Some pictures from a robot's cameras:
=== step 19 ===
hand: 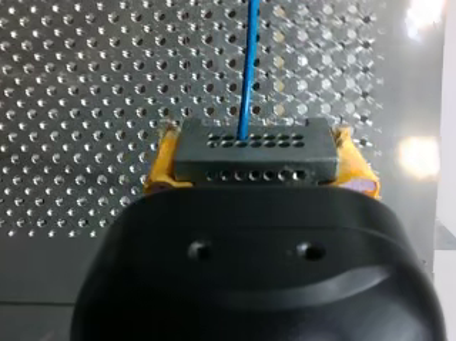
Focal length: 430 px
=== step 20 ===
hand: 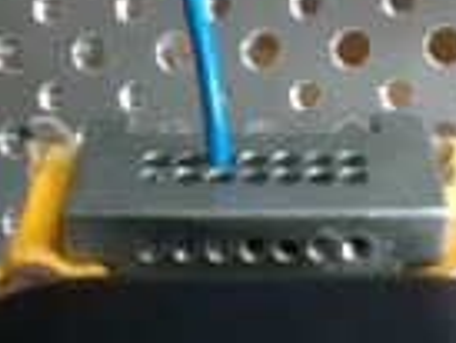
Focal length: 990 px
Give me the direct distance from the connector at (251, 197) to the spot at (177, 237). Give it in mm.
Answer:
10 mm
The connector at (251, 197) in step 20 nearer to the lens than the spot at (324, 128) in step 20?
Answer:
yes
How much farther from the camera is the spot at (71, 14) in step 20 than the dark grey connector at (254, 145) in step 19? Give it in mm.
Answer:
115 mm
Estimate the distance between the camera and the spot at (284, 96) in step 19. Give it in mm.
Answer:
361 mm
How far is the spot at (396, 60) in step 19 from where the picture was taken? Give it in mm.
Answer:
347 mm
